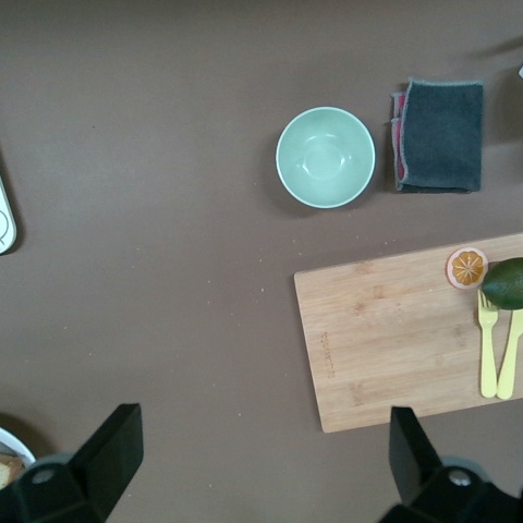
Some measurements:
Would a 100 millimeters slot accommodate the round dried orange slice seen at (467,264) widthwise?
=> Yes
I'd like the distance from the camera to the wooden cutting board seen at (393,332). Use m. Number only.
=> 0.58
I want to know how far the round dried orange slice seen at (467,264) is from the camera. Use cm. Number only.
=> 56
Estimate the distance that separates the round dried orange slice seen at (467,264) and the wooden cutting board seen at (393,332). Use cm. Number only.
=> 14
